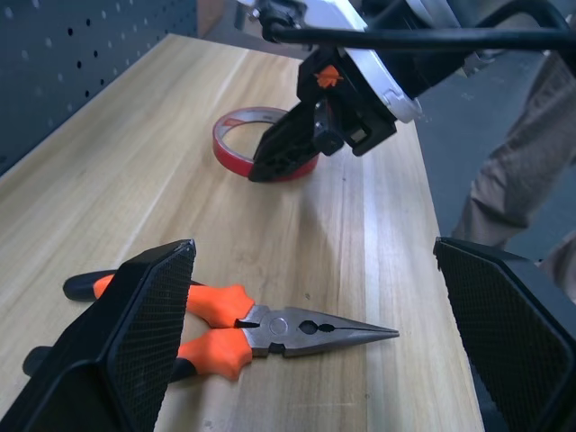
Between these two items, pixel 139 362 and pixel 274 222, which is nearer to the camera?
pixel 139 362

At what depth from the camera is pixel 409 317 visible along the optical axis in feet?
0.63

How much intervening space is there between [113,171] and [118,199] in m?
0.03

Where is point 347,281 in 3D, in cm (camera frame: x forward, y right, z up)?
(20.5, 3.5, -3.6)

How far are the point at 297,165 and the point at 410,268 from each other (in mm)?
98

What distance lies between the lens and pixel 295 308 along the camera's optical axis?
0.566ft

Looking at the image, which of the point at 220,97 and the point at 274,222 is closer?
the point at 274,222

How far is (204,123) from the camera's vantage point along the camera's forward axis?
303 millimetres

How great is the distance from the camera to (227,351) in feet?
0.49

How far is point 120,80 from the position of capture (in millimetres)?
334

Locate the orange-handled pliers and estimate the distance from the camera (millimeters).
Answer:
(271, 328), 162 millimeters

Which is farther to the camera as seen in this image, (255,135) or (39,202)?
(255,135)

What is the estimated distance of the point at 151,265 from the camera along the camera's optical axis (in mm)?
78

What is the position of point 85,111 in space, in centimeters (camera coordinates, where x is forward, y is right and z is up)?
(29.1, -16.7, 8.9)

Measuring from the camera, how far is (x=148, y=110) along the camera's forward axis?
1.005 ft

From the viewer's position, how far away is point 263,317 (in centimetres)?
16.6

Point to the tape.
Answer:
[231,160]

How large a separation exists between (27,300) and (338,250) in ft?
0.55

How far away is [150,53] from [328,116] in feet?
0.98
